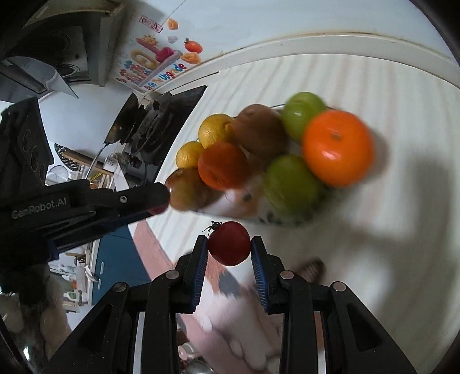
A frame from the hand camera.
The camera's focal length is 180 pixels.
Measure the width of the red tomato @ column 229, row 244 from the image. Measure in cm.
Answer: About 3.0 cm.
distance camera the red tomato @ column 229, row 244
Measure in cm.
Answer: About 11.6 cm.
